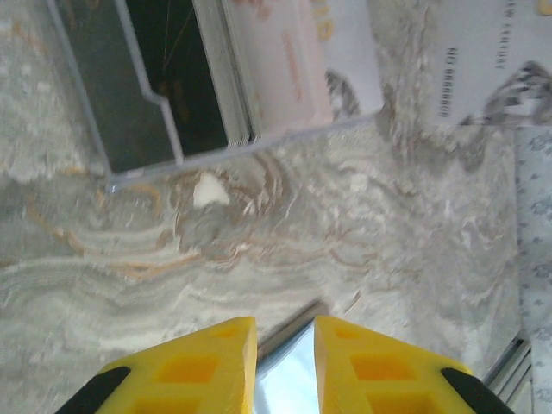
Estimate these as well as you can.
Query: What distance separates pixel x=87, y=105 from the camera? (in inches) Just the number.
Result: 5.2
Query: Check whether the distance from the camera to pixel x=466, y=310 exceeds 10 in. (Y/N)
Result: Y
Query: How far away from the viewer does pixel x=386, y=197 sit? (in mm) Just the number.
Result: 295
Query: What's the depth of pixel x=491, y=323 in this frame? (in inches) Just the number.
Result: 18.9
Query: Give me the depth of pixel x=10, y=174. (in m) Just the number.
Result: 0.123
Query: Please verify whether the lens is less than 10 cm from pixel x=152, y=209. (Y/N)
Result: N
